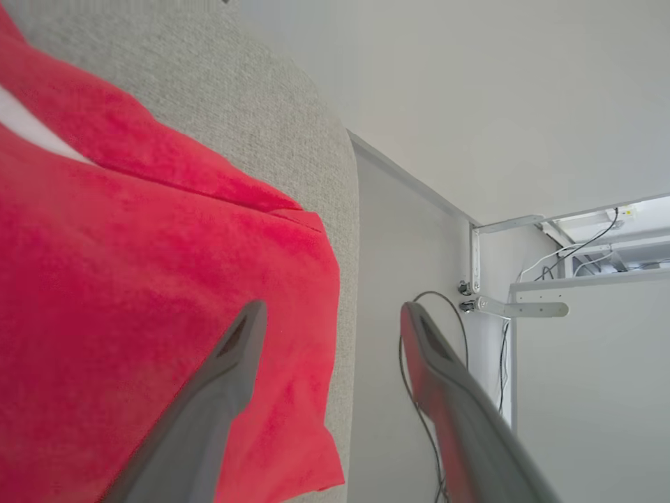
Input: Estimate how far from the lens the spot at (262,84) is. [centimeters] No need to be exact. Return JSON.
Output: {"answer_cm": 24}
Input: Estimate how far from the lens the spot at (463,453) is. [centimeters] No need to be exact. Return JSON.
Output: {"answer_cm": 6}
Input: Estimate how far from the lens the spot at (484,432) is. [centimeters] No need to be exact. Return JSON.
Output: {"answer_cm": 6}
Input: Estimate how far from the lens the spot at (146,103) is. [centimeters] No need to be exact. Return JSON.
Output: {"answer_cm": 17}
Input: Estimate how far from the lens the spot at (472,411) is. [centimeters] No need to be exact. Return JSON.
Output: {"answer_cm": 7}
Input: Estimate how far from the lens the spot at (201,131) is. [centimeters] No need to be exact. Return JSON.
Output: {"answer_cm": 19}
